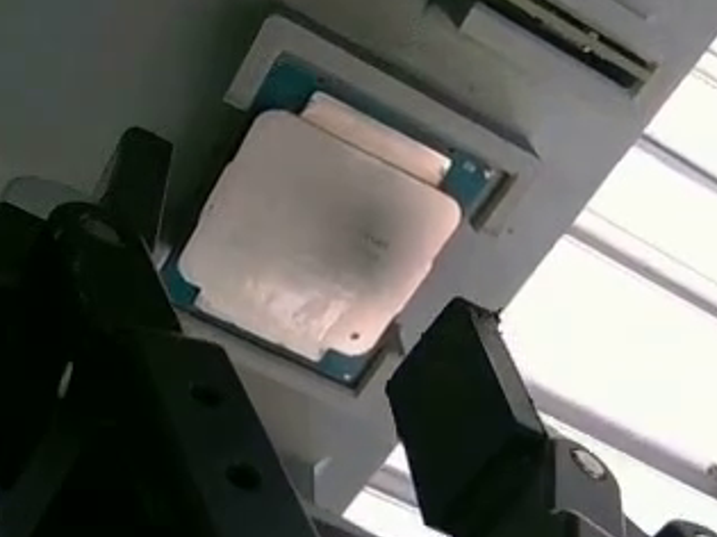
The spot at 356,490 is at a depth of 216 millimeters.
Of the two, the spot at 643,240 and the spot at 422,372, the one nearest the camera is the spot at 422,372.
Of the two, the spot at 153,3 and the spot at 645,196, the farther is the spot at 645,196.
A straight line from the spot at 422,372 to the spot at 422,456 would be 16 millimeters long.
